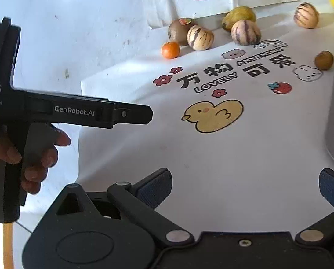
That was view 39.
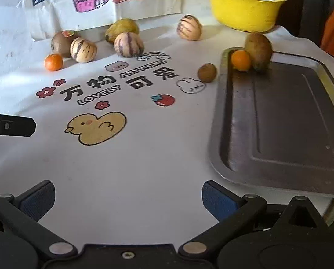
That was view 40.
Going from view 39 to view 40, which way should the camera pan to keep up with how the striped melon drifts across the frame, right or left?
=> left
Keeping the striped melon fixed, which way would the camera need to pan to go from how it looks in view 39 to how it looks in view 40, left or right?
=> right
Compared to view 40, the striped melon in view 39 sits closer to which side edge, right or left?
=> right
